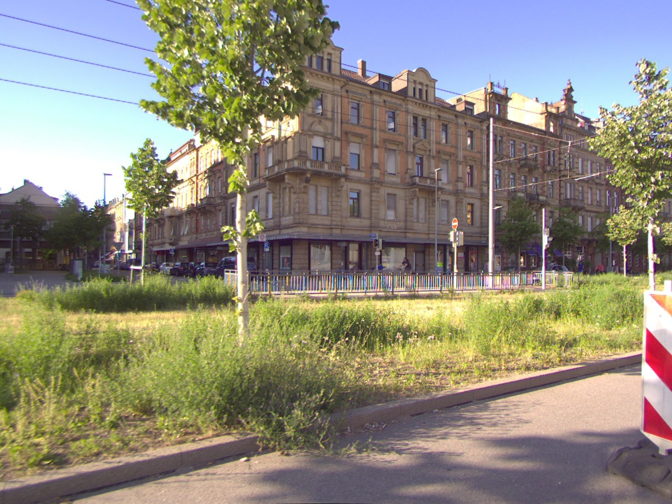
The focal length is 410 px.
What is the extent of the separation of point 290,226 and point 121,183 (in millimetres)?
19947

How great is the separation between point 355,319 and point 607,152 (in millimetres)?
7729

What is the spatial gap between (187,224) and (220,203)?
41.0 ft

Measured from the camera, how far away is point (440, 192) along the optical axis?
42.0 meters

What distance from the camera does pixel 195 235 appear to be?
5264 centimetres

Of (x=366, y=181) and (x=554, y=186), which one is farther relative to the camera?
(x=554, y=186)

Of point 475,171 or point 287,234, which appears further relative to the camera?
point 475,171

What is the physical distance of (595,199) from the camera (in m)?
59.8

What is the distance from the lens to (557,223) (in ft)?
146

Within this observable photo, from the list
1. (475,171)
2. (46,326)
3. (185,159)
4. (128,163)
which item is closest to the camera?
(46,326)

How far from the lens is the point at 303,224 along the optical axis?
32910mm

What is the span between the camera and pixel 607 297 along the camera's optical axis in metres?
10.1

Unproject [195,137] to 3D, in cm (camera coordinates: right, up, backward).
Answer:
(-171, 134, -501)

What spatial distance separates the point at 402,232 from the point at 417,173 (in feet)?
17.7

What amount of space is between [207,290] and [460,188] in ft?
113

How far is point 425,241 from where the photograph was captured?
4069 centimetres

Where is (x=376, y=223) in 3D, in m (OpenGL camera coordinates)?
(3.53, 2.41, -36.93)

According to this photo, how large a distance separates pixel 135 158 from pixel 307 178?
1904 cm

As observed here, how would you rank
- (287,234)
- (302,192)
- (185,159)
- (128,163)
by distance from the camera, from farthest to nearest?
(185,159), (302,192), (287,234), (128,163)

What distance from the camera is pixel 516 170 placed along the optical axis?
49.1 m

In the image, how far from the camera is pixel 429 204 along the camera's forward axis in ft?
134

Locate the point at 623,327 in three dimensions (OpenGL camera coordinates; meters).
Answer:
(5.39, -1.37, -7.89)

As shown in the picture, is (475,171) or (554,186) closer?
(475,171)
